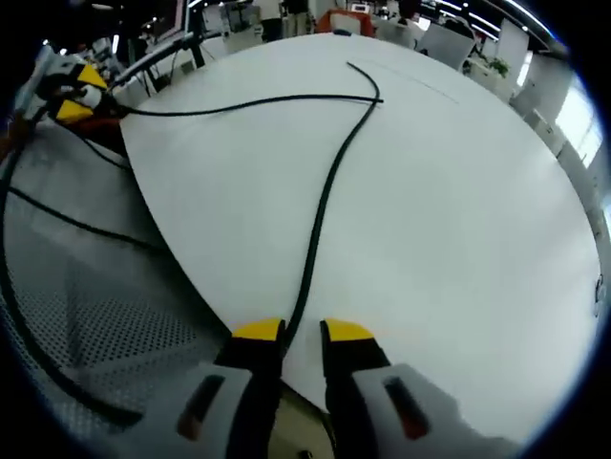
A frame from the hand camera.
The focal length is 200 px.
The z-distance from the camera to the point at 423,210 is 16.5 cm.
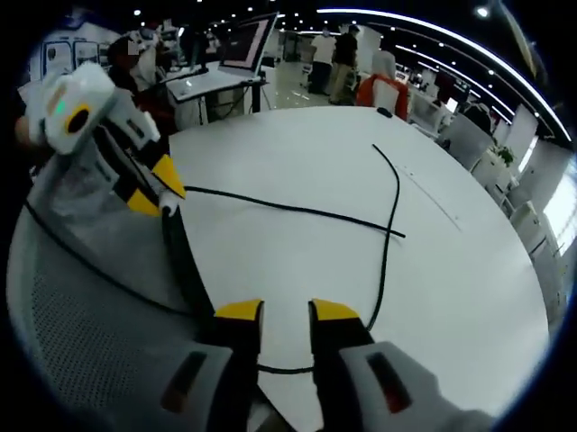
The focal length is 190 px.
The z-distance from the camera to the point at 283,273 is 26.9 cm.
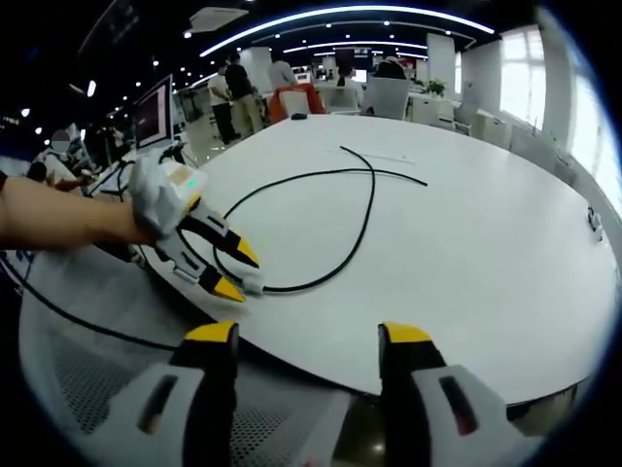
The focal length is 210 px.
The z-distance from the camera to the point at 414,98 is 215.2 cm.
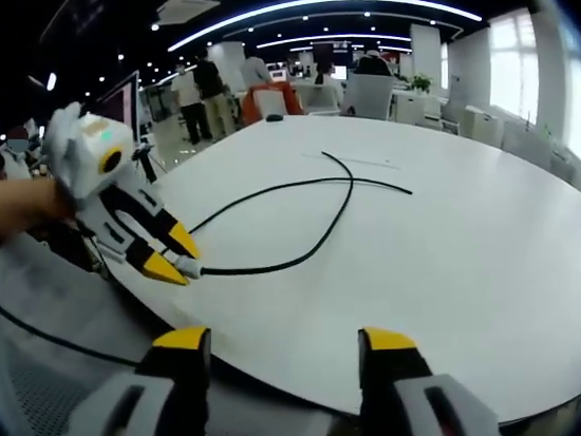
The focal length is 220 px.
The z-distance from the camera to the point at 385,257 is 31.3 cm.
